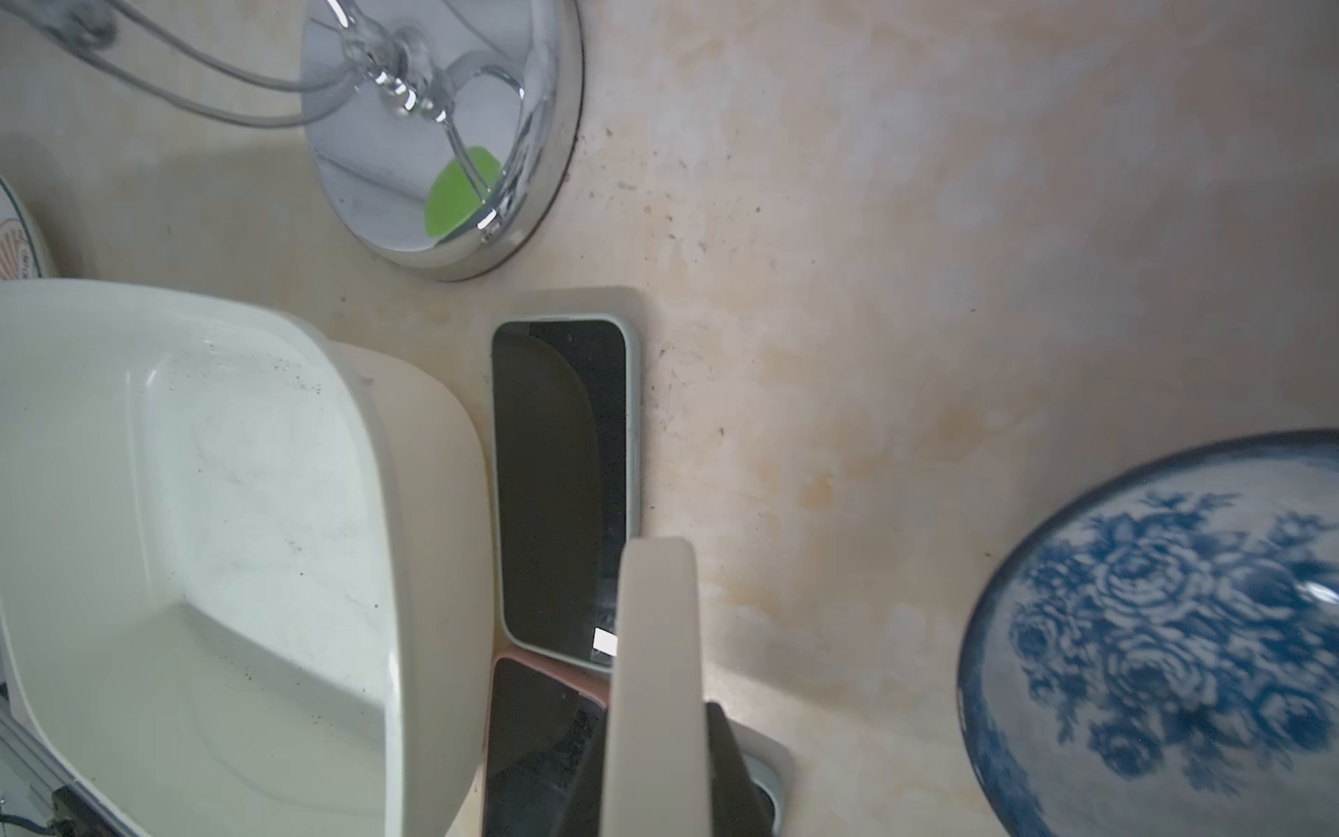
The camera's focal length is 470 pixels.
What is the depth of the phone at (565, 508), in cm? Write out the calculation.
Physical size ≈ 15.1 cm
Endpoints: (565, 316), (565, 660)
Apparent size = 660 - 316 = 344 px
Depth = focal length × physical size / apparent size = 470 × 15.1 / 344 = 20.6 cm
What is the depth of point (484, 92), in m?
0.189
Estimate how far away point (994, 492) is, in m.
0.158
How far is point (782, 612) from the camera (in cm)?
19.2
